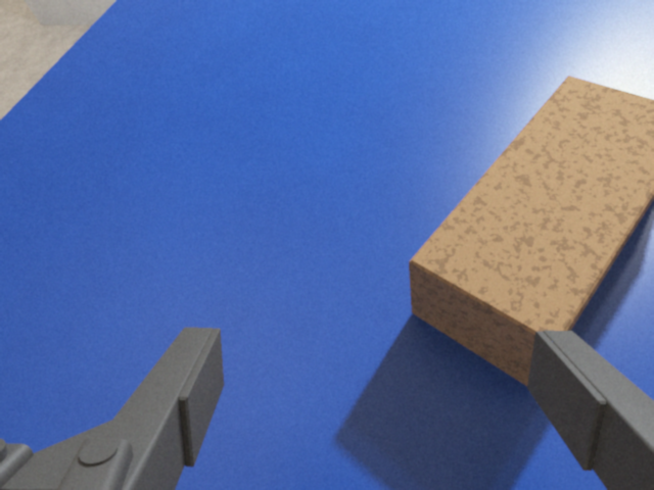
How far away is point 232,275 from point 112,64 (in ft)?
0.667

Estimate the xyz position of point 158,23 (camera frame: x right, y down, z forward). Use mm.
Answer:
(-119, -156, 332)

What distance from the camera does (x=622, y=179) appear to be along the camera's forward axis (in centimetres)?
14.5

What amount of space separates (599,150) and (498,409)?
3.54 inches

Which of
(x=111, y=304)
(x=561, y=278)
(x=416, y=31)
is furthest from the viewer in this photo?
(x=416, y=31)

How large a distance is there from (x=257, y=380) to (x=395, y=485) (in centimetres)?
5.7

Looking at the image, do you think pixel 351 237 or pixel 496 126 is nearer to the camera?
pixel 351 237

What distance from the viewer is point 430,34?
0.268 metres

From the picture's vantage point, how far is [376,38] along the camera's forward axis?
0.901 feet

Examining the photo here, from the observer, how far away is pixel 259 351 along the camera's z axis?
17.1 centimetres

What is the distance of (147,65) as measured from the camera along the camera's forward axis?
0.301 metres

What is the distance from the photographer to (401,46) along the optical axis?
0.872 feet

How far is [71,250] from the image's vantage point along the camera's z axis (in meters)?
0.217

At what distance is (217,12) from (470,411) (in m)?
0.305

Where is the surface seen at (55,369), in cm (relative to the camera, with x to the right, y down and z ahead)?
(-10.5, 4.8, 18.1)

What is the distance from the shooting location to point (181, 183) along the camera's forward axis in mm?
231

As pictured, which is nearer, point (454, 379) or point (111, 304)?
point (454, 379)
